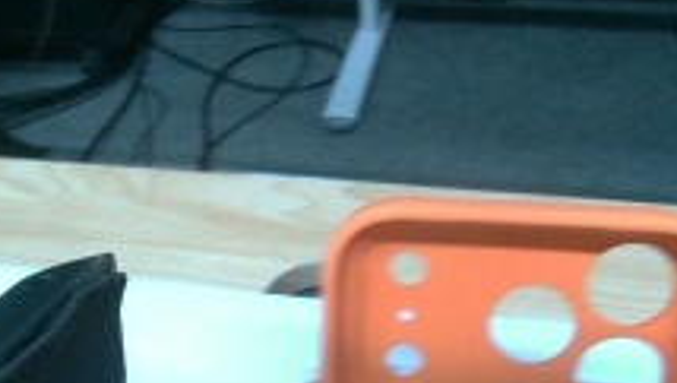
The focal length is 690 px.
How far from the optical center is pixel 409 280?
0.14 meters

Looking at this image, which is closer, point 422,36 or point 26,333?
point 26,333

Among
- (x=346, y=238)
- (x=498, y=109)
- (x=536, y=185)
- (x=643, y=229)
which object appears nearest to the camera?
(x=643, y=229)

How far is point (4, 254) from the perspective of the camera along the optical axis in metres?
0.35

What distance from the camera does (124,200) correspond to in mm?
375

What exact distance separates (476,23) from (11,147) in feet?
3.65

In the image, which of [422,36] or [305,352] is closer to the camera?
[305,352]

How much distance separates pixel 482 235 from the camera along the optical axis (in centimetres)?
13.3

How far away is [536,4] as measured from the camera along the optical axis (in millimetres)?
1799

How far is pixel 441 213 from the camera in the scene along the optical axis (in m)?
0.13

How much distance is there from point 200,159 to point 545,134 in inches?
27.64

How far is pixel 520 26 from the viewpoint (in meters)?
1.72

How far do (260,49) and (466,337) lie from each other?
163.1 centimetres

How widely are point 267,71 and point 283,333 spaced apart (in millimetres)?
1411

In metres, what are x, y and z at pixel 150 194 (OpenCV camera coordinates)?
(-0.103, 0.002, 0.378)

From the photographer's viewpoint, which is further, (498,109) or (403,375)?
(498,109)

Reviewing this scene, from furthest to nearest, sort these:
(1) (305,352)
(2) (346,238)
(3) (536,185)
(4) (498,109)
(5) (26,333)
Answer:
1. (4) (498,109)
2. (3) (536,185)
3. (1) (305,352)
4. (2) (346,238)
5. (5) (26,333)

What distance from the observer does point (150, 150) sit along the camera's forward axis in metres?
1.45

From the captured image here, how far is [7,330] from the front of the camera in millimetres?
73

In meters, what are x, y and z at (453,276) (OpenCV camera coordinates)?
(0.023, 0.017, 0.136)

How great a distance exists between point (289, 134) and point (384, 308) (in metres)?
1.33

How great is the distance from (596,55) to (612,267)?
4.710 feet

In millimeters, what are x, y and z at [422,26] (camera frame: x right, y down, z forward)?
(208, -403, 1743)
